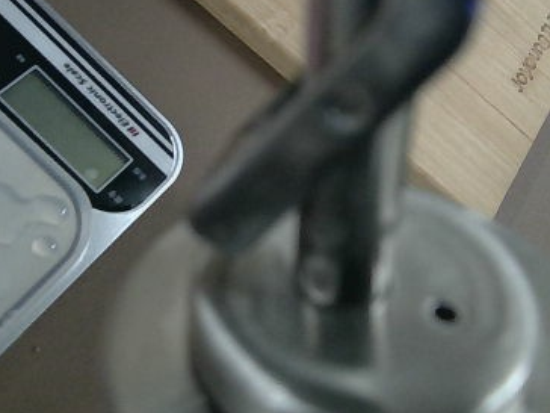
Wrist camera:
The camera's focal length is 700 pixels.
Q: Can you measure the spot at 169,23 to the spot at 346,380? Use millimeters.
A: 245 millimeters
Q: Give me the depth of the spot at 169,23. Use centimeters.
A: 32.8 centimeters
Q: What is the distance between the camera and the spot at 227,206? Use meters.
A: 0.120 meters
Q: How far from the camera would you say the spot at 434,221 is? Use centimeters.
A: 15.0 centimeters
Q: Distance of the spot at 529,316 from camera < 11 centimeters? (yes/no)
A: no
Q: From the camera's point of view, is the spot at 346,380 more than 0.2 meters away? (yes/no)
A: no
